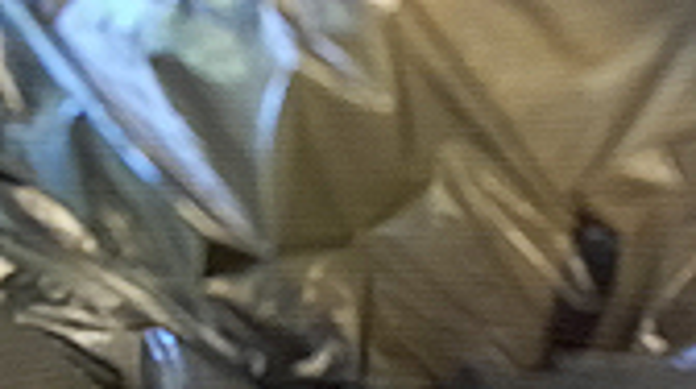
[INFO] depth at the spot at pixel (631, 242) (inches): 5.1
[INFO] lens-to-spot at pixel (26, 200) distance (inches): 5.2
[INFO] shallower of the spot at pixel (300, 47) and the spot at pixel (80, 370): spot at pixel (300, 47)
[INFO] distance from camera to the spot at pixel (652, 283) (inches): 5.3
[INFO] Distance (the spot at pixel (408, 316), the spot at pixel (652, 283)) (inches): 3.5
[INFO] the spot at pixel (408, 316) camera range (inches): 6.1
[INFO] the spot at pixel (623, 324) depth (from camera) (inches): 5.7
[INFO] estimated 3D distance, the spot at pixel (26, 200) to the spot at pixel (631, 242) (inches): 8.3
